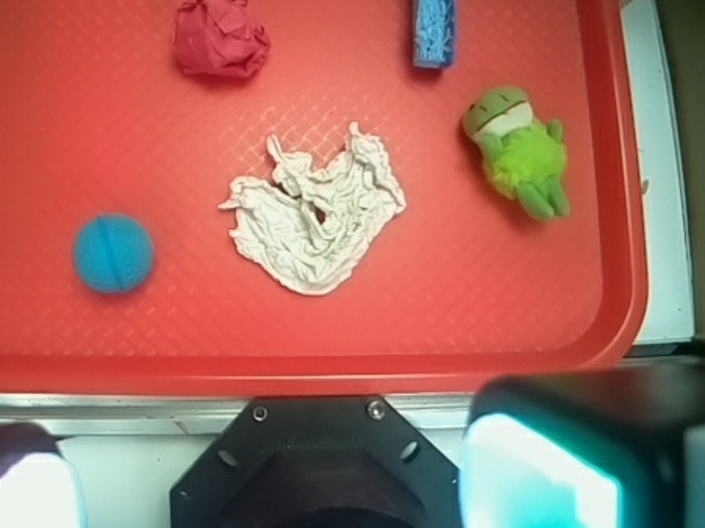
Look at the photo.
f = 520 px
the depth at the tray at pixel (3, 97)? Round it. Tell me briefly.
The z-distance from the camera to the tray at pixel (3, 97) is 27 centimetres.
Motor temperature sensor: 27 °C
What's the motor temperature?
The motor temperature is 27 °C.
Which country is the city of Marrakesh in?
Morocco
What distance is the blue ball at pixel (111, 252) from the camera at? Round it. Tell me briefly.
Looking through the camera, the blue ball at pixel (111, 252) is about 26 centimetres away.
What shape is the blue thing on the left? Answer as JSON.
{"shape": "sphere"}
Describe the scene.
A red tray holds a few scattered items: a crumpled red wad, a blue ball, a wrinkled off-white piece of material, a small blue block-like object and a green plush toy. Dark parts of the gripper show along the bottom edge, with bright white and teal patches.
